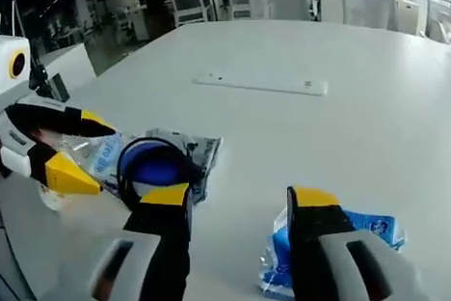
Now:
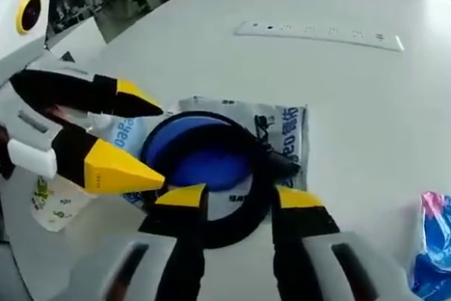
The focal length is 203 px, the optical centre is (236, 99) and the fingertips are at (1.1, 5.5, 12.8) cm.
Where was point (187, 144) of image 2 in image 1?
[143, 158]
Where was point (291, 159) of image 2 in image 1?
[201, 168]
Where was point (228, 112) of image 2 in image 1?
[174, 140]
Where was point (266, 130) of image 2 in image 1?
[192, 152]
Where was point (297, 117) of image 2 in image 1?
[213, 144]
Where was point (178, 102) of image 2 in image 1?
[146, 132]
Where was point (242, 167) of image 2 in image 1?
[176, 172]
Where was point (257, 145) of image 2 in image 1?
[186, 160]
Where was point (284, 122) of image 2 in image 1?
[207, 147]
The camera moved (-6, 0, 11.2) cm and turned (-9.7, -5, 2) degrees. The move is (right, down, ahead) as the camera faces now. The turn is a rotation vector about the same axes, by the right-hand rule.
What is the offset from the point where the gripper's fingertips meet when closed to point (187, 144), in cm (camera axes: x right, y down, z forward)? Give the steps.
Match in image 1: (143, 158)
Lens distortion: too large to triangulate
Depth by eye ≈ 17.6 cm
Right of the camera ≈ -4.4 cm
Down from the camera ≈ 4.0 cm
Offset = (right, down, depth) - fingertips = (-4.4, 4.0, 17.6) - (1.1, 5.5, 12.8) = (-5.5, -1.5, 4.8) cm
Between the fingers? no
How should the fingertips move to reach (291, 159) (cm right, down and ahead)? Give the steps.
Match in image 1: (201, 168)
Lens distortion: too large to triangulate
Depth by eye ≈ 14.4 cm
Right of the camera ≈ 4.2 cm
Down from the camera ≈ 4.5 cm
Offset = (right, down, depth) - fingertips = (4.2, 4.5, 14.4) - (1.1, 5.5, 12.8) = (3.1, -1.0, 1.6) cm
Between the fingers? no
